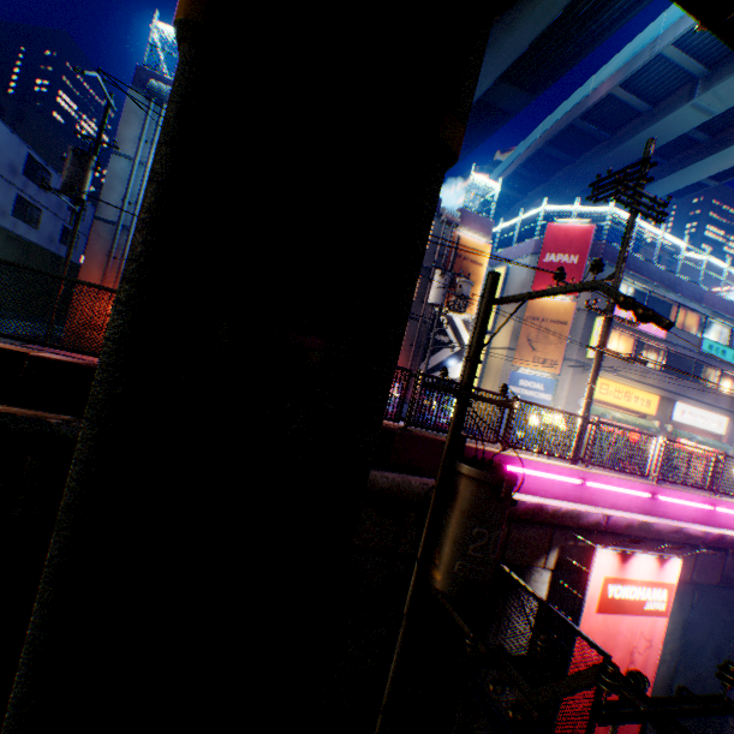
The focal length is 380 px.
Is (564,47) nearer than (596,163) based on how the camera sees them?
Yes

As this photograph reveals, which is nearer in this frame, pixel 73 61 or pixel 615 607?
pixel 615 607

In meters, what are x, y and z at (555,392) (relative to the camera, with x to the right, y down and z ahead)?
(11.01, 1.49, 22.43)

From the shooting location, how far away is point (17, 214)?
1137 inches

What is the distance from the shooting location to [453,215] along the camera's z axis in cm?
2182

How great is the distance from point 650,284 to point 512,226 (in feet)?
79.1

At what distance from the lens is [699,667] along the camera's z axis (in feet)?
33.7

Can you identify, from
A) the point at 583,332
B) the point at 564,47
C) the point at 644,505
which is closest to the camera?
the point at 644,505

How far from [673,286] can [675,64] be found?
1304cm

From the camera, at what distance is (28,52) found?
6542cm

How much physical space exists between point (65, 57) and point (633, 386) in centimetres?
9890

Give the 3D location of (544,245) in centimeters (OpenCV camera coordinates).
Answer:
(1086, -738, 2357)

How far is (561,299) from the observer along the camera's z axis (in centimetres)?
2284

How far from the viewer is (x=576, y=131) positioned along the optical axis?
101 ft

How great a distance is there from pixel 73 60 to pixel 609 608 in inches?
4003

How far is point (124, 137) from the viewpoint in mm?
17080

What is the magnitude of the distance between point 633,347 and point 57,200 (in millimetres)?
44967

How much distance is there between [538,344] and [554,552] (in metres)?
16.7

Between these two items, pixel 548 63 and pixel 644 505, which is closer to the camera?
pixel 644 505

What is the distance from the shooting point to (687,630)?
1002 cm

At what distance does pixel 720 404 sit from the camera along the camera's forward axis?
26424 millimetres

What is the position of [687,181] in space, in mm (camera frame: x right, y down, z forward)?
(25396, -14604, 30679)

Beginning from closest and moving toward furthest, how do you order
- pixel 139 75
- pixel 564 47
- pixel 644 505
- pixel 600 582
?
pixel 600 582 < pixel 644 505 < pixel 139 75 < pixel 564 47
